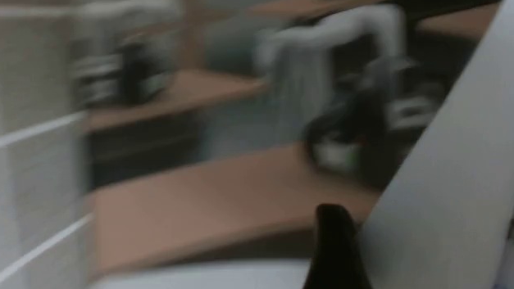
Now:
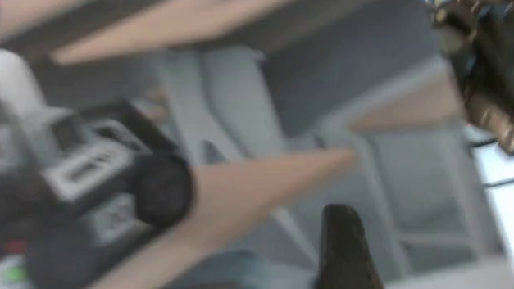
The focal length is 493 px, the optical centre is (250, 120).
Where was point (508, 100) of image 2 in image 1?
out of view
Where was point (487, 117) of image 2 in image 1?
out of view
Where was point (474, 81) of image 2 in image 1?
out of view
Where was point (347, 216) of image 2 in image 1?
on the gripper
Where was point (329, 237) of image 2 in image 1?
on the gripper
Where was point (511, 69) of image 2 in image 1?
out of view
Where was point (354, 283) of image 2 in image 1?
on the gripper
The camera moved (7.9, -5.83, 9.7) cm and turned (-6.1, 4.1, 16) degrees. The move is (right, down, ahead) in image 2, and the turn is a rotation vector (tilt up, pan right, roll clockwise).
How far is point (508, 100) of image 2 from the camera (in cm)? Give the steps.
In image 1: out of view, so can't triangulate
Estimated depth ≈ 26.5 cm
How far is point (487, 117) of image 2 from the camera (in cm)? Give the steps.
In image 1: out of view, so can't triangulate
Estimated depth ≈ 23.8 cm
